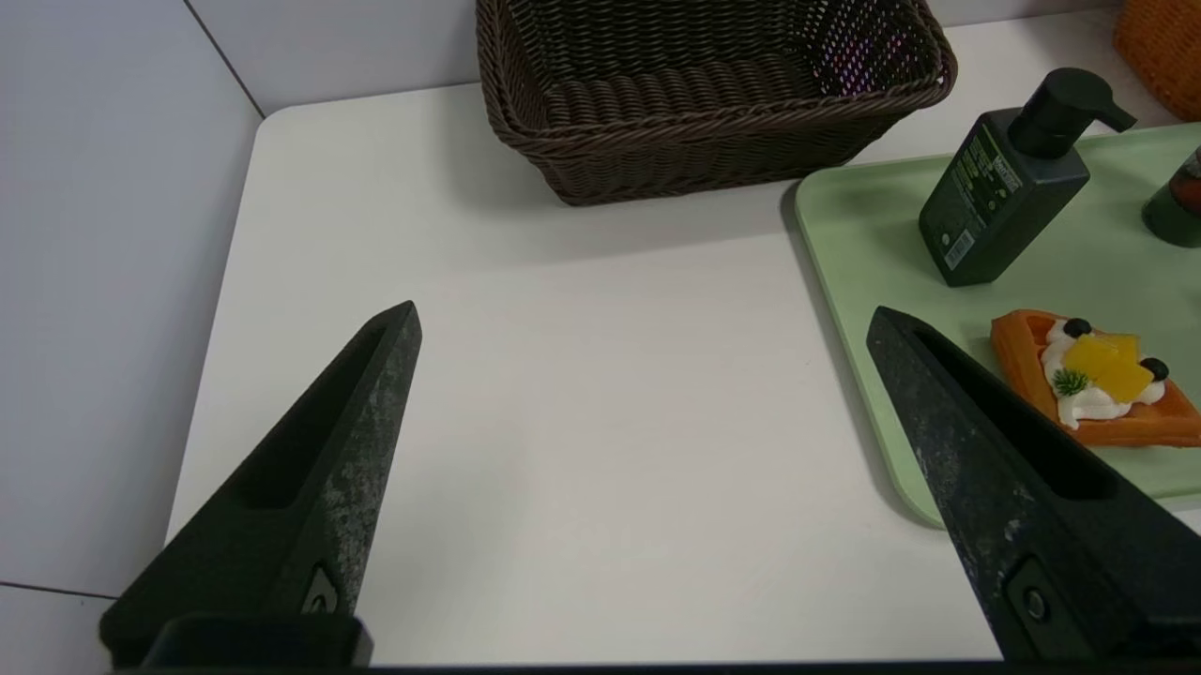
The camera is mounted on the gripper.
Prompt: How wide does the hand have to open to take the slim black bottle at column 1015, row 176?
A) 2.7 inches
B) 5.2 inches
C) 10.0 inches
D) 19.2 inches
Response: A) 2.7 inches

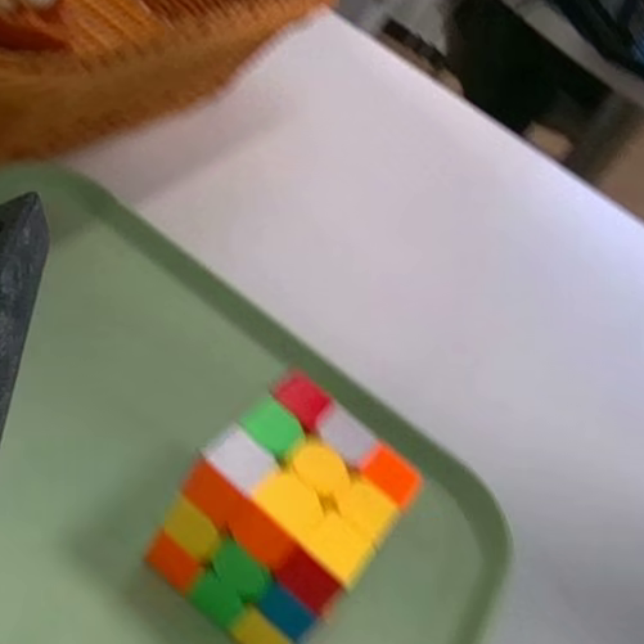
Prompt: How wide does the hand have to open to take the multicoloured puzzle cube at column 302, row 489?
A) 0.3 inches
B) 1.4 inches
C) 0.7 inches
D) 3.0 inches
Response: D) 3.0 inches

